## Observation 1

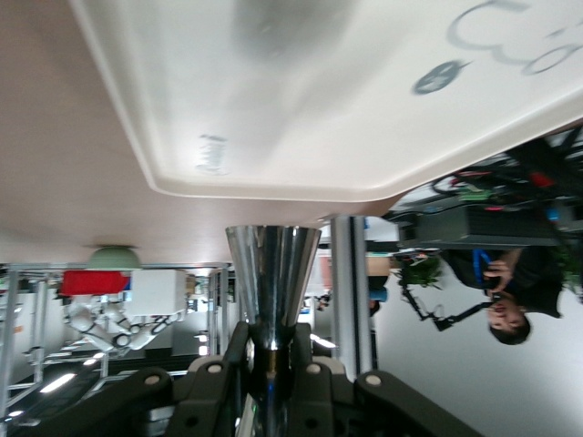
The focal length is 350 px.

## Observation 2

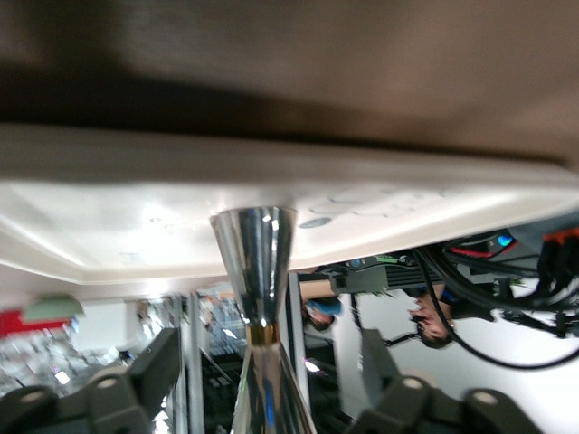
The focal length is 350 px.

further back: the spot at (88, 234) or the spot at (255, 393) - the spot at (88, 234)
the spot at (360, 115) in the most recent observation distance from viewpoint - 8.0cm
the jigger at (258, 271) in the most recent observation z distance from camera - 14.4cm
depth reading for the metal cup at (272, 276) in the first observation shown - 13.3cm
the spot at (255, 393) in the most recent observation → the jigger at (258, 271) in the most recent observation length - 4.6cm
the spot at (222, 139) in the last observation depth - 8.1cm
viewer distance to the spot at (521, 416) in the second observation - 9.3cm
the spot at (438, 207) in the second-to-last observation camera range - 44.0cm
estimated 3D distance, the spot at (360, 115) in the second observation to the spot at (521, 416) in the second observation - 9.0cm
